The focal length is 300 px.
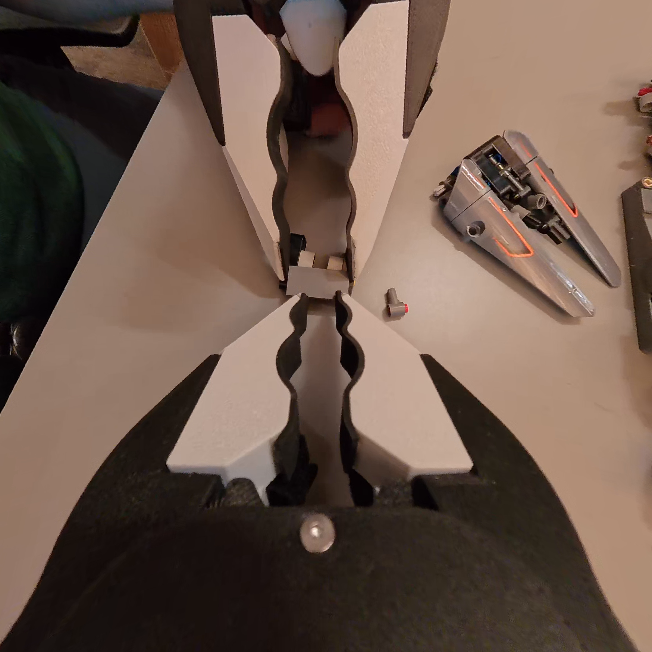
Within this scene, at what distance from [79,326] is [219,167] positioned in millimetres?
125

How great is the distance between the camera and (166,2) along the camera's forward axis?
0.198 m

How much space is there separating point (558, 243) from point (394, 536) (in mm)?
182

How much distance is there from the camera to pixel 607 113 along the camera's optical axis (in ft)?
0.673

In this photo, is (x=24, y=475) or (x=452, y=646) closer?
(x=452, y=646)

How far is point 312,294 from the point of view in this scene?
0.512ft

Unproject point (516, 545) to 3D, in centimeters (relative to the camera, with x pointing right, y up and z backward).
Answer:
(3.2, -3.8, -5.2)

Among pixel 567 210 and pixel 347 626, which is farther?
pixel 567 210

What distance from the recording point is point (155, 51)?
536 mm

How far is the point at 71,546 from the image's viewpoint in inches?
1.97

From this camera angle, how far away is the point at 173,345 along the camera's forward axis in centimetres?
16.0

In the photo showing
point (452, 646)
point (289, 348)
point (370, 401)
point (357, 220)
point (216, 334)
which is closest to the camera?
point (452, 646)

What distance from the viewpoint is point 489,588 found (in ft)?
0.145

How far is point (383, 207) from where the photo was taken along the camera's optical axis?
135 mm

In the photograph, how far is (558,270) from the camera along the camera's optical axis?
163mm

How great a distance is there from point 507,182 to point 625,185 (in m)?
0.090

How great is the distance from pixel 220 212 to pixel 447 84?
181 millimetres

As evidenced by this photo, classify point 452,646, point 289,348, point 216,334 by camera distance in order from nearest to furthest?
point 452,646, point 289,348, point 216,334

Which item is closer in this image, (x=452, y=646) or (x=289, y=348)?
(x=452, y=646)

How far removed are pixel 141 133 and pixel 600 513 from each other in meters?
0.416

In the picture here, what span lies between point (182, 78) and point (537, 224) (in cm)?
24.8

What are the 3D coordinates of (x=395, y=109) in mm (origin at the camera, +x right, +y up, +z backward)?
(26, 83, -116)

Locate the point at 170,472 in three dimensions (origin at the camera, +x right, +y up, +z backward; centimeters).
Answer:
(-3.2, -3.0, -6.2)
